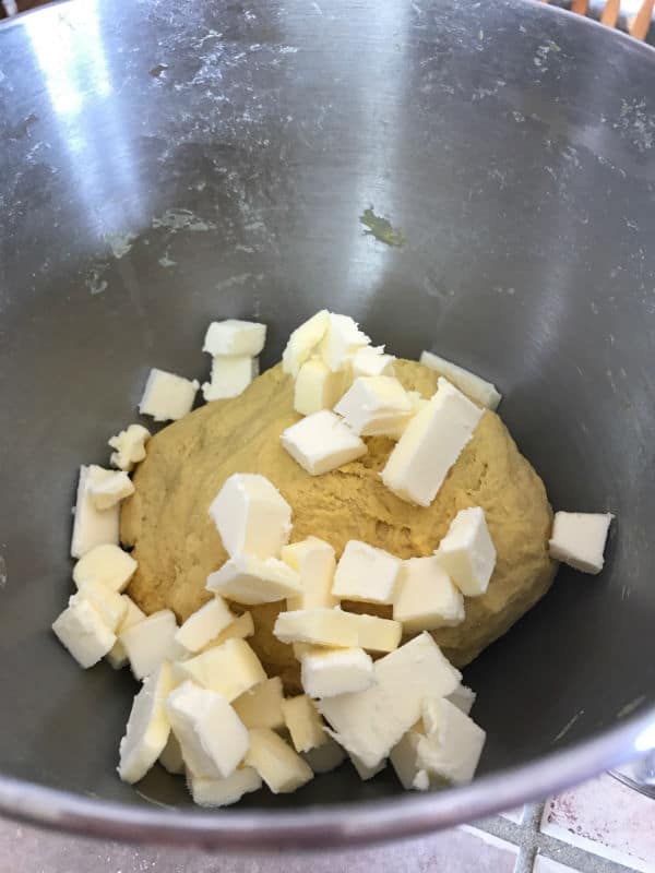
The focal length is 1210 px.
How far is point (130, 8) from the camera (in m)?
0.400
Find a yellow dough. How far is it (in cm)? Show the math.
Position in the image: (331, 512)
Edge pixels: (134, 495), (547, 531)
Apparent size = sqrt((547 - 134)**2 + (531 - 495)**2) = 415 px
True size ~ 13.9 cm
Distance = focal length * true size / apparent size = 1210 * 13.9 / 415 = 40.5 cm
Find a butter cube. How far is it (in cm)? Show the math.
Position in the image: (390, 700)
Edge pixels: (340, 744), (441, 654)
Apparent size = sqrt((441 - 340)**2 + (744 - 654)**2) = 135 px
True size ~ 4.0 cm
Distance = focal length * true size / apparent size = 1210 * 4.0 / 135 = 35.9 cm
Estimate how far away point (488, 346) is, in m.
0.447
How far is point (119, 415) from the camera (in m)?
0.449
